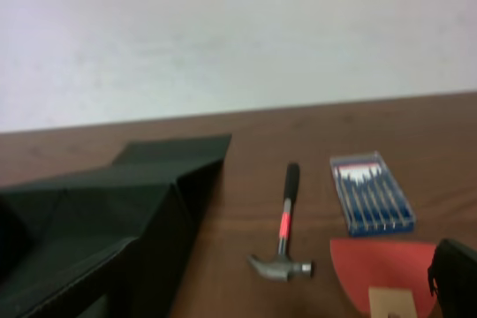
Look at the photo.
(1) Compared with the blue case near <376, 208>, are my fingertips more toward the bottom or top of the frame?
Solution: bottom
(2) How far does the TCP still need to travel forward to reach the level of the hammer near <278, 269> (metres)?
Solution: roughly 0.125m
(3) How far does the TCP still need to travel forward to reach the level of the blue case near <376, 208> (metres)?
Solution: roughly 0.195m
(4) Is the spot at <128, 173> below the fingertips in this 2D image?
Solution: no
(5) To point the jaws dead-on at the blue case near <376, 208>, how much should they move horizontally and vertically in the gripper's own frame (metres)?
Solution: 0.107m to the right, 0.113m down
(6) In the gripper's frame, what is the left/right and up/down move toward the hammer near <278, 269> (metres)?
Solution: 0.001m to the left, 0.133m down
